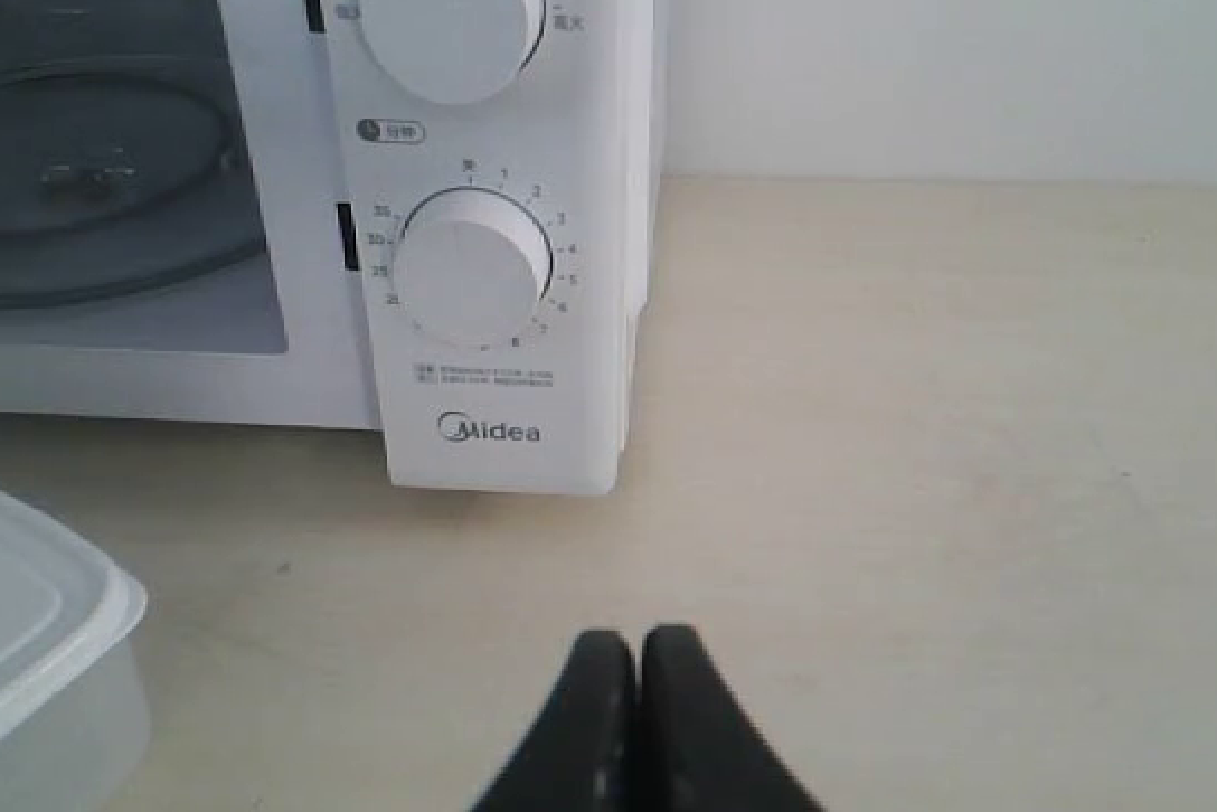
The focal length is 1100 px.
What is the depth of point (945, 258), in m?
0.604
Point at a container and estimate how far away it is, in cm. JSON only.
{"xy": [5, 672], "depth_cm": 27.2}
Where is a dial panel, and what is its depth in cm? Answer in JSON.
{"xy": [475, 258], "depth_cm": 32.5}
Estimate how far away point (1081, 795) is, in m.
0.318
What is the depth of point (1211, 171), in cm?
67.5
